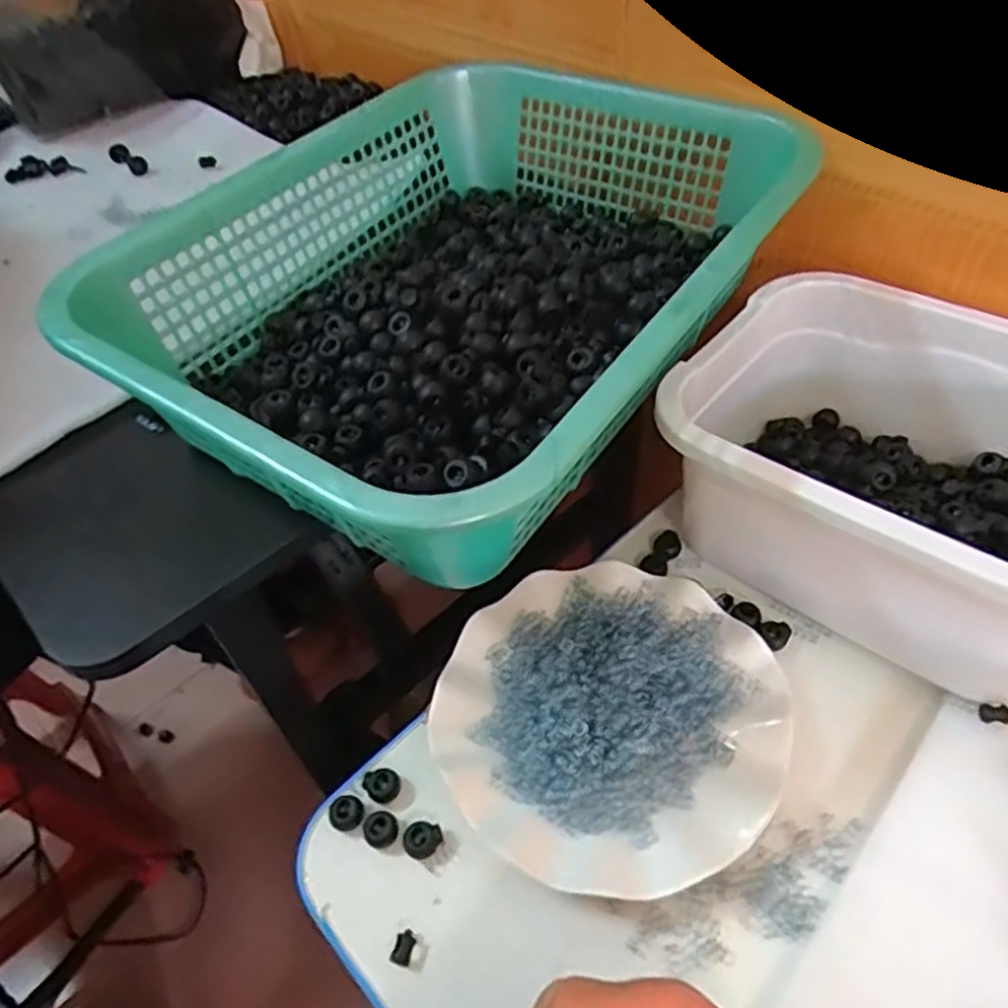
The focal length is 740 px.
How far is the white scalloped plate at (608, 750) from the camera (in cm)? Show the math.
Edge pixels: (426, 729), (793, 729)
Actual size: about 20.4 cm
Size in the image = 793 - 426 = 367 px
Distance = focal length * actual size / size in the image = 740 * 20.4 / 367 = 41.1 cm
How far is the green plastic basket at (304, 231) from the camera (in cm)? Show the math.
Edge pixels: (749, 107), (415, 579)
Actual size: about 34.8 cm
Size in the image = sqrt((749 - 415)^2 + (579 - 107)^2) = 578 px
Distance = focal length * actual size / size in the image = 740 * 34.8 / 578 = 44.6 cm
